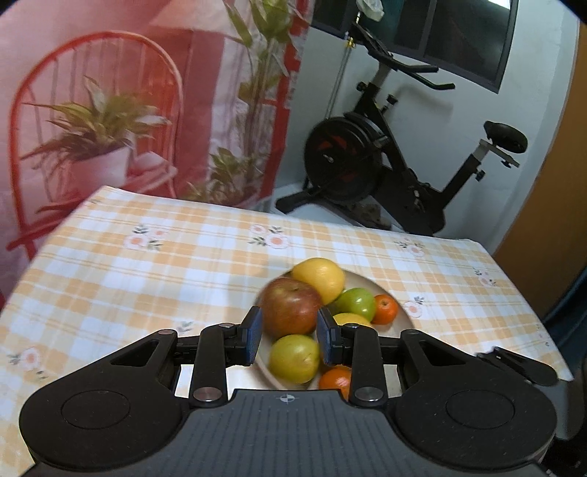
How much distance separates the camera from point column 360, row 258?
Approximately 0.435m.

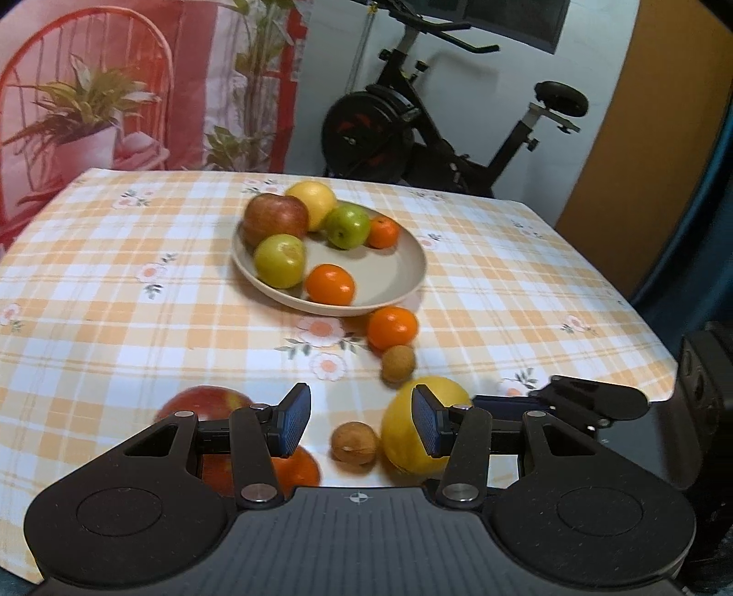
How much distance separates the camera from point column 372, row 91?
Approximately 1.224m.

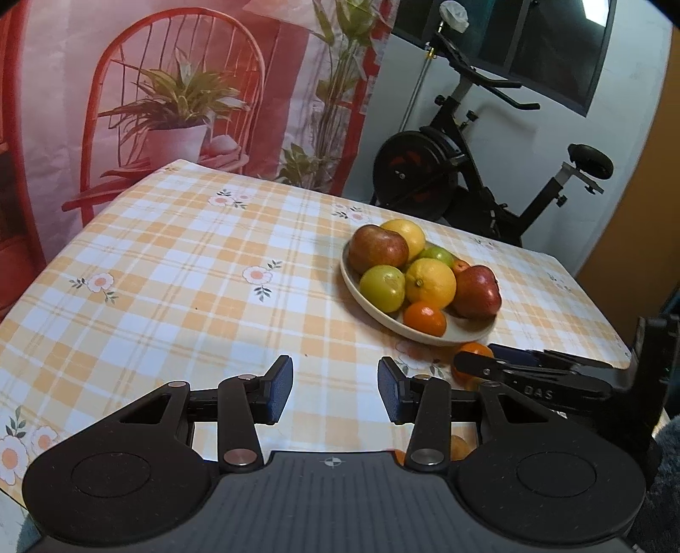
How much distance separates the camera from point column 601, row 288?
Approximately 0.720m.

